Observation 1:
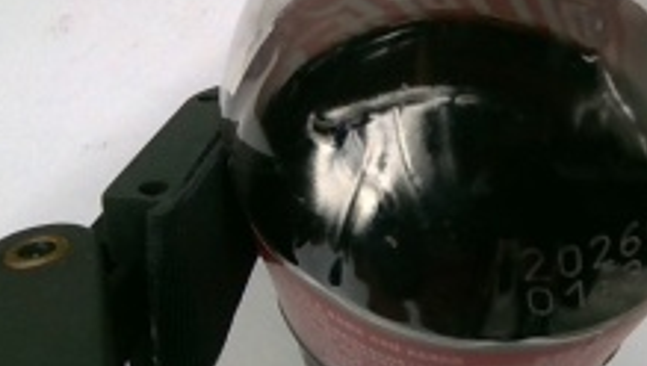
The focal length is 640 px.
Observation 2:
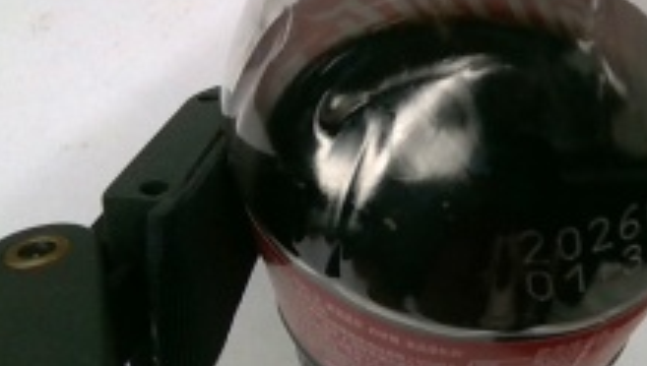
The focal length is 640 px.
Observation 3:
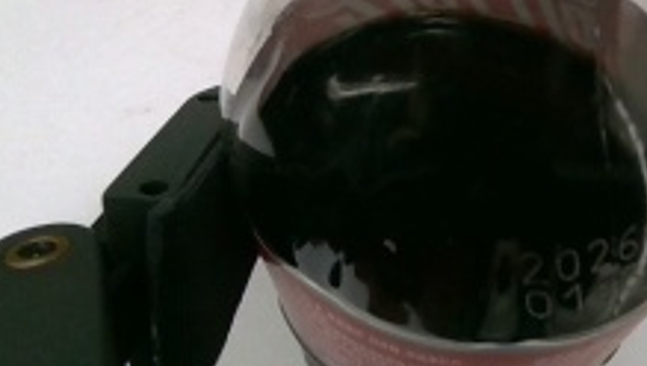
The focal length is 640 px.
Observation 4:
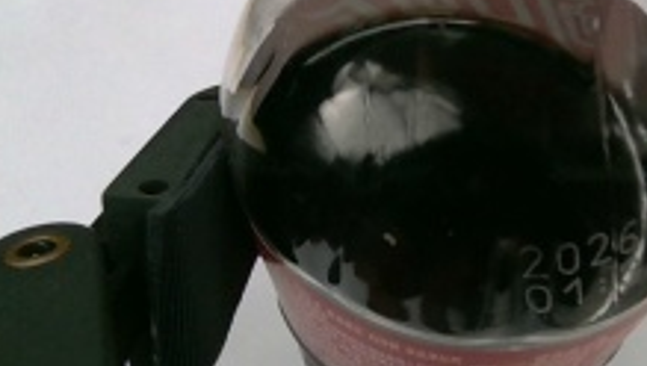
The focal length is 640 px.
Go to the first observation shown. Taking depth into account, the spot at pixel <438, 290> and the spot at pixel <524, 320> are 1.0 centimeters apart.
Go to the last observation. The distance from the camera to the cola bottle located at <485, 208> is 6.5 centimeters.
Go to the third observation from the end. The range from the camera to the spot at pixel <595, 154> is 6.2 centimeters.
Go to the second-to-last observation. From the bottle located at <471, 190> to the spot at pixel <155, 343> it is 4.4 centimeters.
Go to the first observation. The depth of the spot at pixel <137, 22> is 27.1 centimeters.
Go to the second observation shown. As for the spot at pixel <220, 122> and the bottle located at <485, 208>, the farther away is the spot at pixel <220, 122>.
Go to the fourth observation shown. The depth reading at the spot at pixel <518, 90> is 6.1 centimeters.
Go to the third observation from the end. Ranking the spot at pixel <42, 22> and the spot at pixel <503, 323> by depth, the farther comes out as the spot at pixel <42, 22>.
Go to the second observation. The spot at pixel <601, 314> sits 7.0 centimeters from the camera.
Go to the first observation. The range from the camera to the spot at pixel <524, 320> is 7.0 centimeters.
